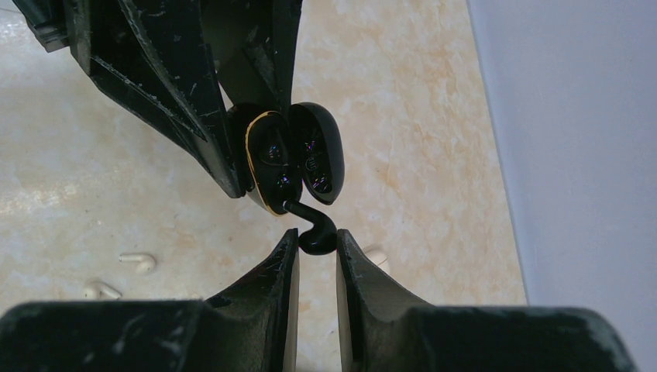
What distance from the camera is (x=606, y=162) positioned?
0.49 m

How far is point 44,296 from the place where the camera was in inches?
11.41

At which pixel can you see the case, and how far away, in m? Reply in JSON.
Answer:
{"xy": [267, 159], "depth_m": 0.135}

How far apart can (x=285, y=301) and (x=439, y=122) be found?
1.629ft

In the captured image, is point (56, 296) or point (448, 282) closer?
point (56, 296)

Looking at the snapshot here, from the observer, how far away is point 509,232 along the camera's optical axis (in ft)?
2.02

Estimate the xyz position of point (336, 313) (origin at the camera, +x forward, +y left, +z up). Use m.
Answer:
(0.433, -0.010, -0.162)

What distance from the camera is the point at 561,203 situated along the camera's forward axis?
0.56 metres

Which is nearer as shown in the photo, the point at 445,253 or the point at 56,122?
the point at 56,122

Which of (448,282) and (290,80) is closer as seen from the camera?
(290,80)

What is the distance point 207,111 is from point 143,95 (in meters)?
0.04

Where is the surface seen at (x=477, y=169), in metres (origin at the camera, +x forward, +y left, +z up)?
(0.568, -0.253, 0.032)

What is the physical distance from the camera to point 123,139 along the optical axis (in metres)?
0.32

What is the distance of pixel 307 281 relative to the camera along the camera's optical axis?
41.3cm

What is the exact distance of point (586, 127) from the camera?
19.54 inches

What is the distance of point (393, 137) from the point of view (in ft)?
1.57

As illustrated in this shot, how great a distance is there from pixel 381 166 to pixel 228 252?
23.3 cm

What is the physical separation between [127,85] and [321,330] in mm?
372
